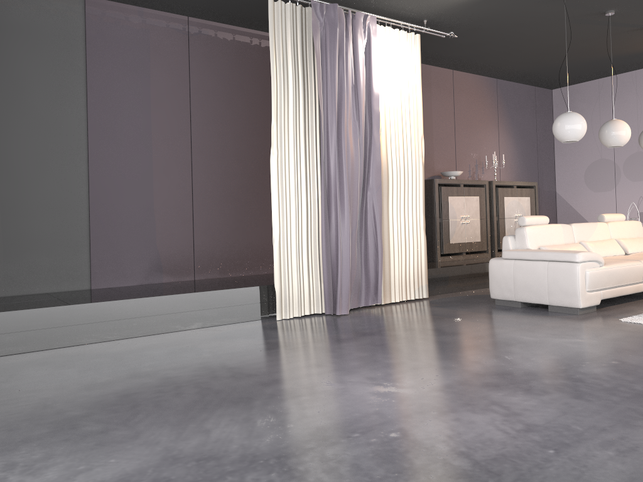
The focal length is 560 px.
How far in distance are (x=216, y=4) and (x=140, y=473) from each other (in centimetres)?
459

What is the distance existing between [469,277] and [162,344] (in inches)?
152

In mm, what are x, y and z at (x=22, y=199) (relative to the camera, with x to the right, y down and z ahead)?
(-2579, -123, 4794)

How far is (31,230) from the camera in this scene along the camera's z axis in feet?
15.8

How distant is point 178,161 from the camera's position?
560 cm

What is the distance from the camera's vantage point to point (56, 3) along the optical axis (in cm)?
500

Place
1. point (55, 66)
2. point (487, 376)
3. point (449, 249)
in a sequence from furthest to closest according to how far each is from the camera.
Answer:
1. point (449, 249)
2. point (55, 66)
3. point (487, 376)

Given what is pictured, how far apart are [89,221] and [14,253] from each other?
663mm

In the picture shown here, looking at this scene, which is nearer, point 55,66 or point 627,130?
point 55,66

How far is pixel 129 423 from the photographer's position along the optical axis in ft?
7.84

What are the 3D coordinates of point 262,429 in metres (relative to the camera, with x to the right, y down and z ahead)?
(-0.24, 0.89, 2.28)

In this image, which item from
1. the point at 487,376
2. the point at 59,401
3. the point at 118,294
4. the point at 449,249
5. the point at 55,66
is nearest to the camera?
the point at 59,401

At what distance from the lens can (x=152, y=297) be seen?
4387mm

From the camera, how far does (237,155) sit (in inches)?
235

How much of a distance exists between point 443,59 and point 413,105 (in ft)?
6.42

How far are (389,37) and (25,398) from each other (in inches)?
180

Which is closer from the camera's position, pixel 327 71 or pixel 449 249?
pixel 327 71

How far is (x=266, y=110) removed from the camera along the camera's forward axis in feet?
20.3

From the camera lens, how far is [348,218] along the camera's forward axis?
5.09 metres

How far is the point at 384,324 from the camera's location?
4.55 meters

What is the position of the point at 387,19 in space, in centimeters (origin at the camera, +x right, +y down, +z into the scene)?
(66, -196, 563)

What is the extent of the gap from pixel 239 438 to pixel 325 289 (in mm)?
2884

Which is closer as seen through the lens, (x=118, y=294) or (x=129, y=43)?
(x=118, y=294)
